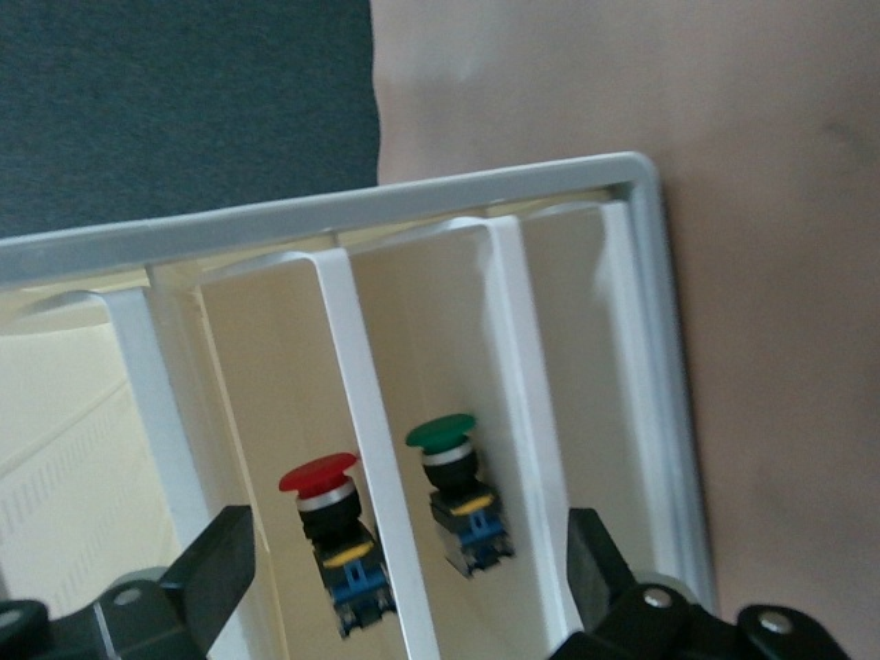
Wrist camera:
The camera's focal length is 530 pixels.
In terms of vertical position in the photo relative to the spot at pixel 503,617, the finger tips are further up.
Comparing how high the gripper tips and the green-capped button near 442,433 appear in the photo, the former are lower.
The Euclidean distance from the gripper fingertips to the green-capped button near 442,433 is 113 mm.
